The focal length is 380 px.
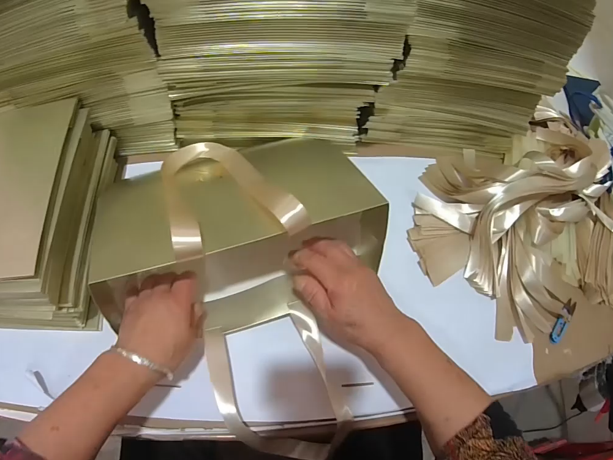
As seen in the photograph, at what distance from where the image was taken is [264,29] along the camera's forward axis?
0.390 metres

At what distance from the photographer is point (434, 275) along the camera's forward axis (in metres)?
0.512

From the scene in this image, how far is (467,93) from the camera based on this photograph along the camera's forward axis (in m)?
0.541

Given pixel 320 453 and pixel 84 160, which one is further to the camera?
pixel 84 160

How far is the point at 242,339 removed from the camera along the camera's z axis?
43.6 centimetres

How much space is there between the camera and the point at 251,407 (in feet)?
1.266

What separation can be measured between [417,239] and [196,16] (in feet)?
1.363

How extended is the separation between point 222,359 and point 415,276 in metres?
0.284

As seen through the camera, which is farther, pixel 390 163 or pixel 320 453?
pixel 390 163

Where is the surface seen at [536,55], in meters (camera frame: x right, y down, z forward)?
(0.366, -0.261, 0.450)

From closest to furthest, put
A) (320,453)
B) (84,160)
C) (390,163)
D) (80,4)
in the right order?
(80,4) → (320,453) → (84,160) → (390,163)

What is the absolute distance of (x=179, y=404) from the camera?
375 mm

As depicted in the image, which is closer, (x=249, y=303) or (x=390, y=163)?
(x=249, y=303)

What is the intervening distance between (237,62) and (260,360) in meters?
0.364

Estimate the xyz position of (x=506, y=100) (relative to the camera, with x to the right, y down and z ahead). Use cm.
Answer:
(34.9, -21.5, 54.7)

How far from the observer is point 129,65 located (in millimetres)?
417

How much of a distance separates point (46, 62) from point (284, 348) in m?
0.476

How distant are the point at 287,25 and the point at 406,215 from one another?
317mm

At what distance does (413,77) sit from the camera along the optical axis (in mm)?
507

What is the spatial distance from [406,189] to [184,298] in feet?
1.233

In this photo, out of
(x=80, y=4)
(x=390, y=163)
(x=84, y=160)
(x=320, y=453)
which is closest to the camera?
(x=80, y=4)

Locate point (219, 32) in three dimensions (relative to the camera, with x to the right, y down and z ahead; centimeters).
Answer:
(-9.1, -23.3, 39.0)

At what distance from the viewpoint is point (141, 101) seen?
48.6 cm
